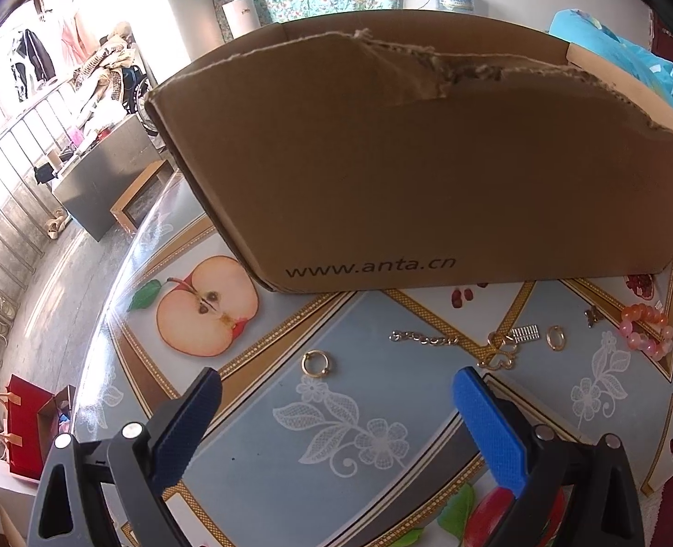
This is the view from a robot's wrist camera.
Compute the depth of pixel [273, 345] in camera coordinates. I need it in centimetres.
Its depth is about 13.4 centimetres.
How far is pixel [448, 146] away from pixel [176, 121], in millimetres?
Estimated: 78 millimetres.
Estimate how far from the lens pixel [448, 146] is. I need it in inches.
Its depth is about 2.8 inches.
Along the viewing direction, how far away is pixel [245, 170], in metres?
Maybe 0.081 metres.
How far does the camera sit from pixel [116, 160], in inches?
It's about 38.6 inches away.
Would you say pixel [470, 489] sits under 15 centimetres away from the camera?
Yes
